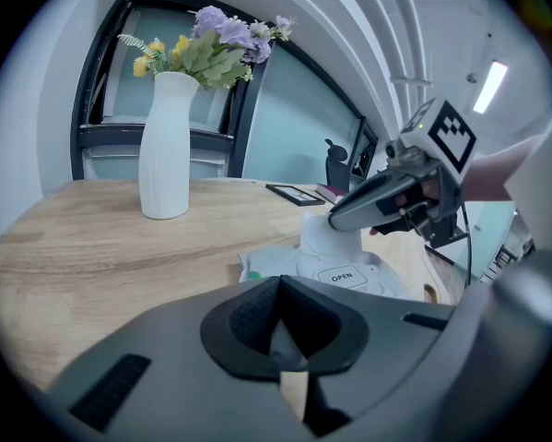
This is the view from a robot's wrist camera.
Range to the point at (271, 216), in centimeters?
32.4 centimeters
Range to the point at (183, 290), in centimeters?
11.9 centimeters
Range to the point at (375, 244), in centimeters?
31.1 centimeters
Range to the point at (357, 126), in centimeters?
157.9 centimeters
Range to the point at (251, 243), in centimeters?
21.7 centimeters
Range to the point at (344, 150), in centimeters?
114.6 centimeters
